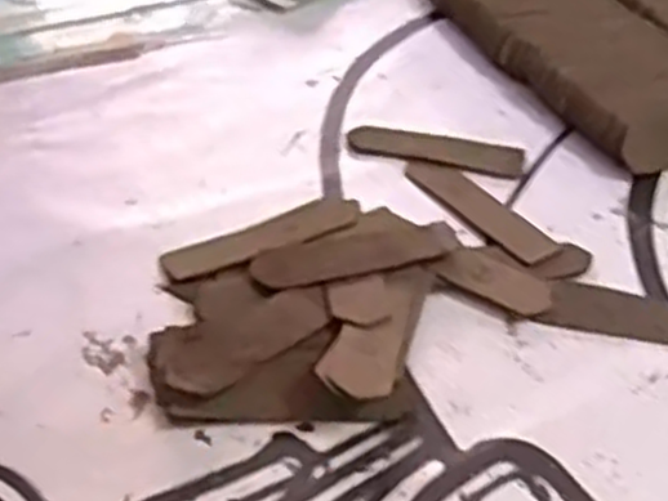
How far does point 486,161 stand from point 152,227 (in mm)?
189

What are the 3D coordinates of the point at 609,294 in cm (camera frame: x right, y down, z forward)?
(13.6, 2.1, 47.5)

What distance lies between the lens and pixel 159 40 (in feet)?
2.04

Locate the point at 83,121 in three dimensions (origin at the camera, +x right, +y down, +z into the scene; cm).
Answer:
(-14.0, -7.2, 56.6)

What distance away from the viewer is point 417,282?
1.528ft

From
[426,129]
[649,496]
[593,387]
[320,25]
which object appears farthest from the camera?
[320,25]

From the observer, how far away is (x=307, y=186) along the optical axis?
0.53m

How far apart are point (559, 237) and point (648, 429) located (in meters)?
0.13

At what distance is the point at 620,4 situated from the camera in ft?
2.12

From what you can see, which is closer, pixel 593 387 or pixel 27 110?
pixel 593 387

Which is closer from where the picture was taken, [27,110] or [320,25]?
[27,110]

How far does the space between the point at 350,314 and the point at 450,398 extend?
0.197 feet

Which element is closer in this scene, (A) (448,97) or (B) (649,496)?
(B) (649,496)

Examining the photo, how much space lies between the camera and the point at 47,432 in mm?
407

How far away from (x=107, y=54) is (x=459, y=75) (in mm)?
217

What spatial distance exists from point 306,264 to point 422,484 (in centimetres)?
12.7

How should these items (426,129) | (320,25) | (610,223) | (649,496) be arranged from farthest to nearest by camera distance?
(320,25), (426,129), (610,223), (649,496)

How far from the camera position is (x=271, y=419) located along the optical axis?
41.2 centimetres

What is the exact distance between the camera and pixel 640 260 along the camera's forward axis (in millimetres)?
497

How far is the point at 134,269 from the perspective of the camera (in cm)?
47.6

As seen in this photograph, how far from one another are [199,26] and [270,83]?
7.1 cm

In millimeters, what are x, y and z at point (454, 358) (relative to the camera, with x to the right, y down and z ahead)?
(55, 49, 441)

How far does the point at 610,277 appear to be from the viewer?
48.5cm
